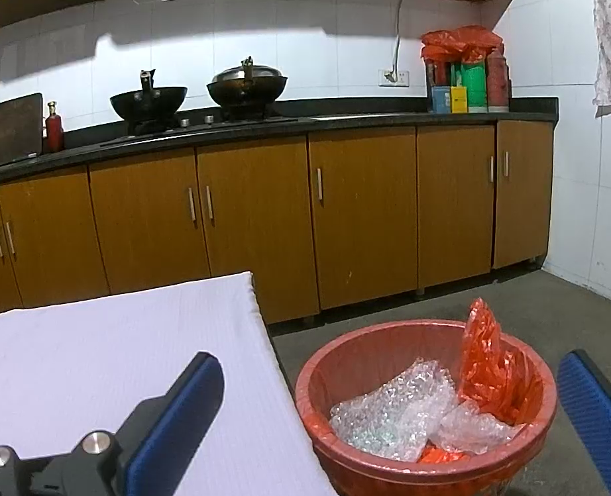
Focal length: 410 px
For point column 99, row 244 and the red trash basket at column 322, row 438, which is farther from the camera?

Point column 99, row 244

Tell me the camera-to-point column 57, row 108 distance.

Roughly 155 cm

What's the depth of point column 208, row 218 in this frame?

Roughly 133 cm

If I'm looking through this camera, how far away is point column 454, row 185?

Roughly 150 cm

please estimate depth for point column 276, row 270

Roughly 143 cm

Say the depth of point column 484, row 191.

Roughly 154 cm

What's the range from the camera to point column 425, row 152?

Roughly 144 cm

